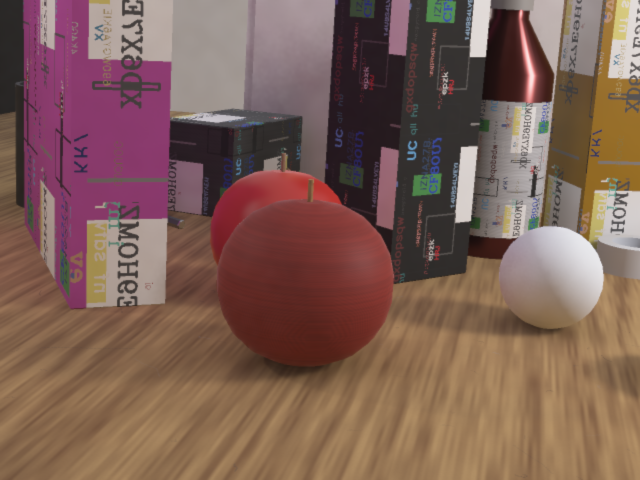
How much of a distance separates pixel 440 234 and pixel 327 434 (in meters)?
0.266

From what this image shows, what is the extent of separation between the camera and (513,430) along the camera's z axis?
43.5cm

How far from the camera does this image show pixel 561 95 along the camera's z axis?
2.534 feet

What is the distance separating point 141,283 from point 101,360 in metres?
0.089

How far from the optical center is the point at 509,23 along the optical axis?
2.337 feet

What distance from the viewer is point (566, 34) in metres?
0.765

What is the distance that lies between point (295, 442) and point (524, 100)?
0.370 m

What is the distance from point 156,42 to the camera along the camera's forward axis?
21.46 inches

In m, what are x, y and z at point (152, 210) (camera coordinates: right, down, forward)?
(-0.089, -0.016, 0.564)

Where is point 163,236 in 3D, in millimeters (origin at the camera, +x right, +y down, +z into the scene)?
(-84, -2, 570)

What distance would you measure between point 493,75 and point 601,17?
0.084 m

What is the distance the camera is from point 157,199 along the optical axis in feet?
1.851

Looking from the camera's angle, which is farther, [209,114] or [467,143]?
[209,114]

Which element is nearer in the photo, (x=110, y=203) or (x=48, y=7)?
(x=110, y=203)

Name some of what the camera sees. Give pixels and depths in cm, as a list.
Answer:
- ball (551, 277): 54.8 cm
- box (226, 153): 79.4 cm

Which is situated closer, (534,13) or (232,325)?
(232,325)

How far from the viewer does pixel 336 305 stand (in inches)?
18.11

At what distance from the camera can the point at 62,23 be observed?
55.6cm
